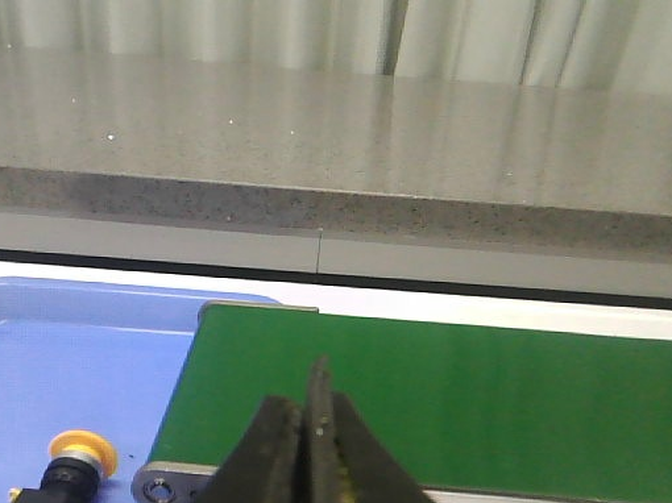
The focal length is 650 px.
(1) The green conveyor belt, the blue tray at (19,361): which is nearer to the fingertips?
Solution: green conveyor belt
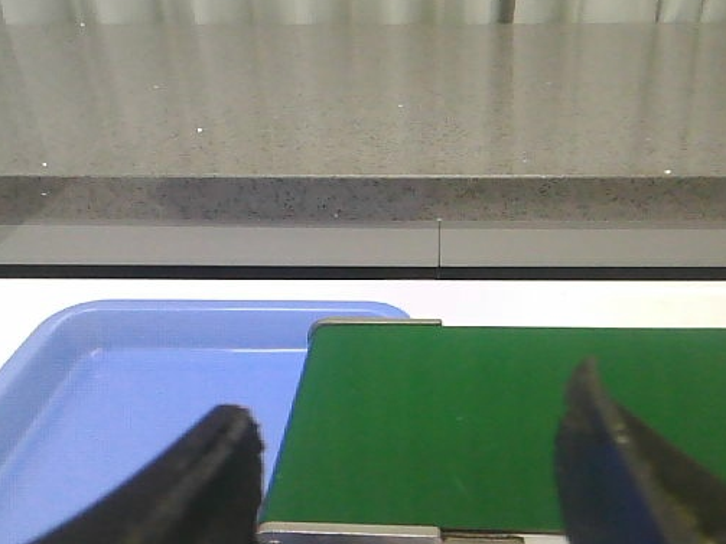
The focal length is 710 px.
(2) The green conveyor belt, the blue tray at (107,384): which is nearer to the fingertips?
Solution: green conveyor belt
